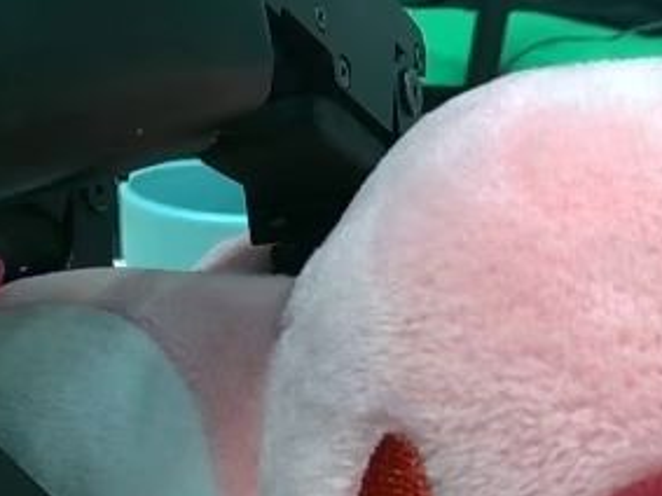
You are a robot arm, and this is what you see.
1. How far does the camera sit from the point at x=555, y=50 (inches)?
Around 32.4 inches
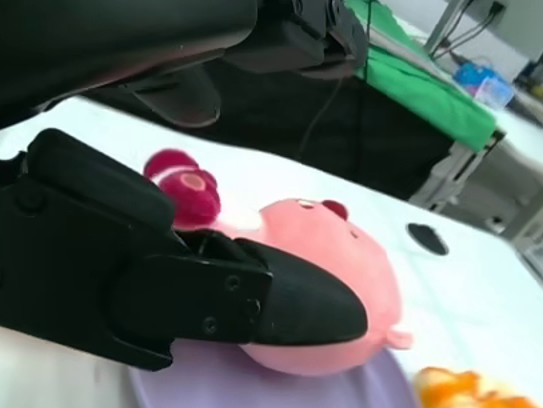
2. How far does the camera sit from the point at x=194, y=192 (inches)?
Around 10.7 inches
